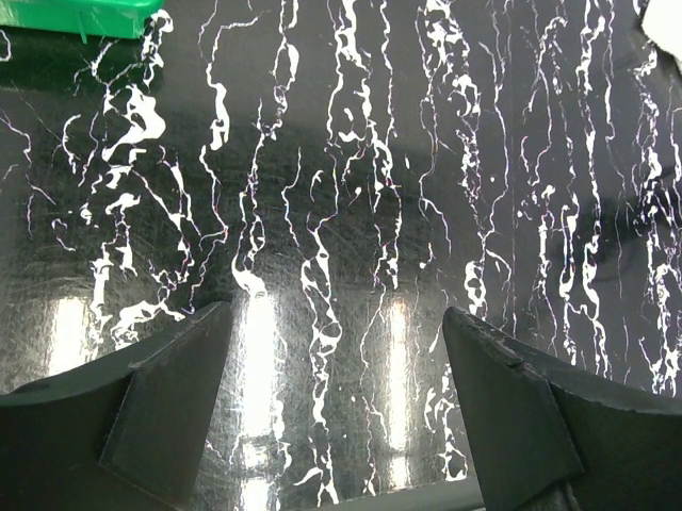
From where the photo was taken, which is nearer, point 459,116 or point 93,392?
point 93,392

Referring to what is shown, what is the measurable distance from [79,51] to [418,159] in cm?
27.8

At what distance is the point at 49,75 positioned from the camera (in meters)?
0.274

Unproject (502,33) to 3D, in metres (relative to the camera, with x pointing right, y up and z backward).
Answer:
(0.174, 0.246, -0.447)

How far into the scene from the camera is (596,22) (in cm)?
51.5

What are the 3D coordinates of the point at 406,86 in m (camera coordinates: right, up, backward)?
(0.060, 0.163, -0.390)

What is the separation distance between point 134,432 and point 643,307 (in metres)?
0.594

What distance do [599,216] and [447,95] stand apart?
243 mm

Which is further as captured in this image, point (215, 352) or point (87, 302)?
point (87, 302)

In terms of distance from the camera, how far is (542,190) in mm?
453

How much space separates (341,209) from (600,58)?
417 millimetres

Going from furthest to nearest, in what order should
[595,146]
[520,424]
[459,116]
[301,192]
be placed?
[595,146]
[459,116]
[301,192]
[520,424]

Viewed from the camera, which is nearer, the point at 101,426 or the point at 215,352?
the point at 101,426

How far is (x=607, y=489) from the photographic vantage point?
0.067 metres

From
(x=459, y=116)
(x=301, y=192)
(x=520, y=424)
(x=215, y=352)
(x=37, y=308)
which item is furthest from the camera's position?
(x=459, y=116)

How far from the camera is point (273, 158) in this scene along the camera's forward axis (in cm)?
33.2

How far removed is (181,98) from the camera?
0.307m

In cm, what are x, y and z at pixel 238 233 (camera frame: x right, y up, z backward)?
(-8.0, 2.0, -31.6)

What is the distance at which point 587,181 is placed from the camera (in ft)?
1.591

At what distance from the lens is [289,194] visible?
1.099 feet

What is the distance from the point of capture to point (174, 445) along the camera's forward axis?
10.4 centimetres

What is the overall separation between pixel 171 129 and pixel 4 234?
0.413 feet

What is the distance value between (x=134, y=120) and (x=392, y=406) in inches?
11.93
